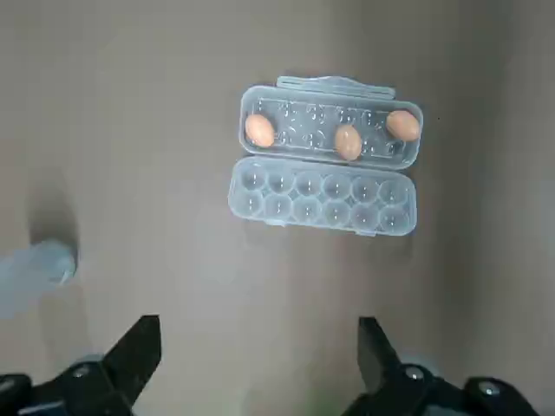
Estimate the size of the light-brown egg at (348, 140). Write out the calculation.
True size ~ 5.7 cm
Edges: (348, 125), (348, 159)
Size in pixels = 159 - 125 = 34 px
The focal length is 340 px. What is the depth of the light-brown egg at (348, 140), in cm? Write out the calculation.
Distance from the camera = focal length * true size / size in pixels = 340 * 5.7 / 34 = 57.0 cm
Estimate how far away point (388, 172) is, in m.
0.579
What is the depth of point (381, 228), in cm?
55.5
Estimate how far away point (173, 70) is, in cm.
56.7
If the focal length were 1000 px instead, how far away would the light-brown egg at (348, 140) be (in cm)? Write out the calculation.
Distance from the camera = focal length * true size / size in pixels = 1000 * 5.7 / 34 = 167.6 cm
